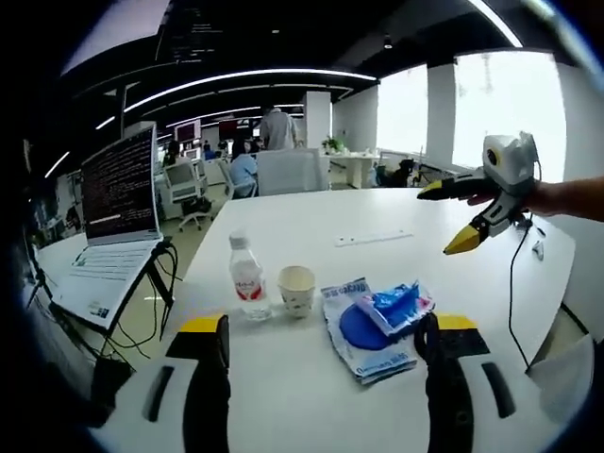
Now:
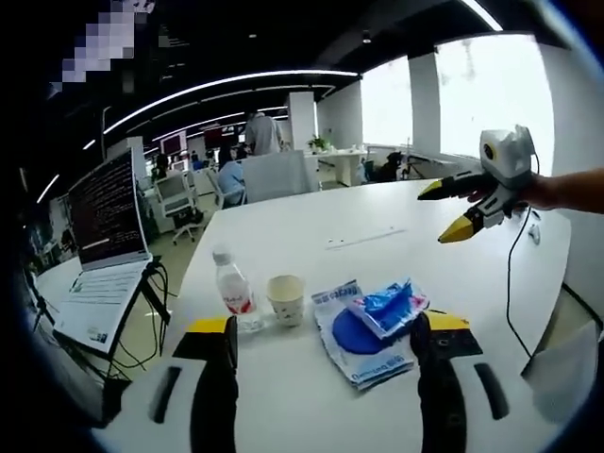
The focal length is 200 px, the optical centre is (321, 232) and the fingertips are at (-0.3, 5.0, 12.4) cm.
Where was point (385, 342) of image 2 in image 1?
[391, 339]
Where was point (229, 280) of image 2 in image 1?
[242, 267]
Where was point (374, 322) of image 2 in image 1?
[382, 317]
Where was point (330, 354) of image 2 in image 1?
[336, 347]
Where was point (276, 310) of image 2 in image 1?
[286, 300]
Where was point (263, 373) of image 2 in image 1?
[269, 361]
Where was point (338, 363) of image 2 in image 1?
[343, 356]
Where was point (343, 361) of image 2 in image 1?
[348, 355]
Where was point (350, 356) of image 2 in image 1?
[356, 350]
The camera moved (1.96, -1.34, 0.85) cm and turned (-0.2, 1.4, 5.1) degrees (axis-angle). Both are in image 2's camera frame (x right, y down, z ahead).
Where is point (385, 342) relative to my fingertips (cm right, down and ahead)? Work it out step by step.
Match in image 1: (391, 339)
Lens distortion: too large to triangulate
Depth ≈ 28.8 cm
Right of the camera ≈ 10.8 cm
Down from the camera ≈ 18.5 cm
From the fingertips = (right, down, depth) − fingertips = (10.8, 18.5, 28.8) − (-0.3, 5.0, 12.4) = (11.1, 13.5, 16.4) cm
If I closed now, would that point be between the fingertips? no
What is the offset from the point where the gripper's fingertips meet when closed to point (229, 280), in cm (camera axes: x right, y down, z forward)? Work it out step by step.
Match in image 1: (242, 267)
Lens distortion: too large to triangulate
Depth ≈ 27.8 cm
Right of the camera ≈ -14.1 cm
Down from the camera ≈ 7.4 cm
From the fingertips = (right, down, depth) − fingertips = (-14.1, 7.4, 27.8) − (-0.3, 5.0, 12.4) = (-13.8, 2.4, 15.4) cm
If I closed now, would that point be between the fingertips? no
